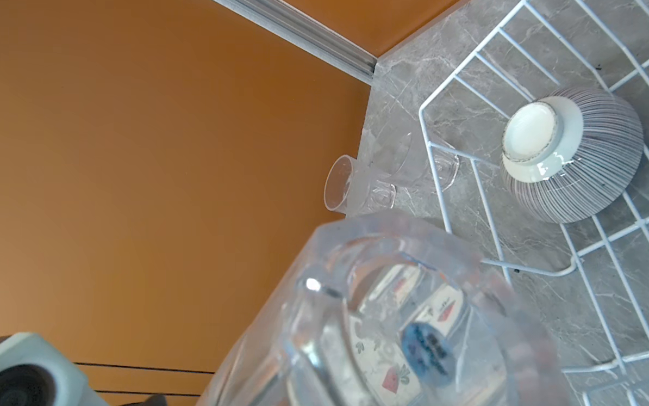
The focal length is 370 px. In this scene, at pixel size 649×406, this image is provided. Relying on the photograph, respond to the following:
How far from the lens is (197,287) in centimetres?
63.7

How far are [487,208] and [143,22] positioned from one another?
606 mm

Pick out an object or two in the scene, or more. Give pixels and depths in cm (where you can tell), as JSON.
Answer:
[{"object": "small grey-striped bowl", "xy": [569, 153], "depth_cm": 26.8}, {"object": "clear glass", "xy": [372, 397]}]

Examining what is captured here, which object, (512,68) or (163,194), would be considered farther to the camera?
(163,194)

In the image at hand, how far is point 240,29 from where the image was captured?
2.286 ft

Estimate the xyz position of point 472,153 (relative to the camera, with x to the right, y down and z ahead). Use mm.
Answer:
(189, -59, 455)

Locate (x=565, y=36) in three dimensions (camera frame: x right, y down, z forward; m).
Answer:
(0.259, -0.167, 0.379)

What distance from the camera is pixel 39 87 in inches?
22.02

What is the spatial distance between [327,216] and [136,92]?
391mm

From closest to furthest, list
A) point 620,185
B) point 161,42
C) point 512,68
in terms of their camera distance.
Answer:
point 620,185 < point 512,68 < point 161,42

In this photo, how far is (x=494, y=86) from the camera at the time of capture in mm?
449

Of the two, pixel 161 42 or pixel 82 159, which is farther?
pixel 161 42

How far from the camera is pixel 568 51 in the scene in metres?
0.371

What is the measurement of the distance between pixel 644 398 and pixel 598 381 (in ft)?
0.096

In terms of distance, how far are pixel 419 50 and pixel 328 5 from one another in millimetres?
193

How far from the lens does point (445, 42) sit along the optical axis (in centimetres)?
56.3

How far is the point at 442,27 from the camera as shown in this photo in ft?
1.903

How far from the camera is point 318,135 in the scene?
0.754m
